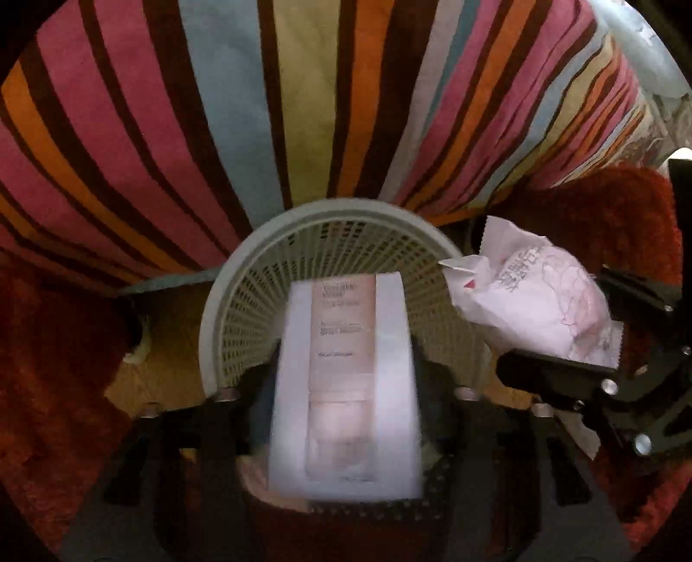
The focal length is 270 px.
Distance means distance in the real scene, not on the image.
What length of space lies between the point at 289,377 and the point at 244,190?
0.130 m

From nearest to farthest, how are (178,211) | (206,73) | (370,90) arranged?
1. (206,73)
2. (370,90)
3. (178,211)

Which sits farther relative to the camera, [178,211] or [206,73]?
[178,211]

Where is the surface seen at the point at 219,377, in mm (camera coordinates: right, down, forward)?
(-88, 67, 162)

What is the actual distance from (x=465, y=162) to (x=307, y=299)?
19.1 centimetres

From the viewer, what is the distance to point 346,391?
0.269 feet

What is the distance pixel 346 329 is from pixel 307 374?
0.073 ft

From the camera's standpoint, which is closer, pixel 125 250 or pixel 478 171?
pixel 125 250

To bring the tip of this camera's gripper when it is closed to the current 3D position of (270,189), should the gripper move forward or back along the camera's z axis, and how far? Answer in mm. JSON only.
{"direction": "forward", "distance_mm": 40}

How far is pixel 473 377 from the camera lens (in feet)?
0.645

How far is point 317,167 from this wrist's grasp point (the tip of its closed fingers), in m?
0.117

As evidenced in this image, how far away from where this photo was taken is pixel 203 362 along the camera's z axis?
157 mm

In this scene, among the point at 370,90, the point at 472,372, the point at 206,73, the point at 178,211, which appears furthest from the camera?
the point at 472,372

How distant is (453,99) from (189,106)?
152 millimetres

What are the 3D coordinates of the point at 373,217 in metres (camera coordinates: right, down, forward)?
(0.023, -0.051, 0.207)

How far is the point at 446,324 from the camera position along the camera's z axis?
0.764 ft

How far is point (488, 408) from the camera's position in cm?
7.0

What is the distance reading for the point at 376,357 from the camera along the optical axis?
3.52 inches

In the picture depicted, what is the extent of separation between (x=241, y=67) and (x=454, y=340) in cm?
25.2

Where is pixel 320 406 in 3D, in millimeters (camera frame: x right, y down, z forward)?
(-8, 40, 79)

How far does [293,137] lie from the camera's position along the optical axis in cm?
13.3

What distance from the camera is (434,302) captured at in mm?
239

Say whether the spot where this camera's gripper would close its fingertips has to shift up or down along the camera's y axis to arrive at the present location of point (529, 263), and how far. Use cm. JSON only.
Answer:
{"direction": "up", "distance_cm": 4.4}

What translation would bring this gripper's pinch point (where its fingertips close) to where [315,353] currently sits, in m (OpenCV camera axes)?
(-0.010, -0.009, -0.038)

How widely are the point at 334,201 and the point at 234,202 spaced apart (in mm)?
75

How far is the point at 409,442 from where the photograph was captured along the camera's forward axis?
6.6 centimetres

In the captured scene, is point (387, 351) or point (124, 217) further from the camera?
point (124, 217)
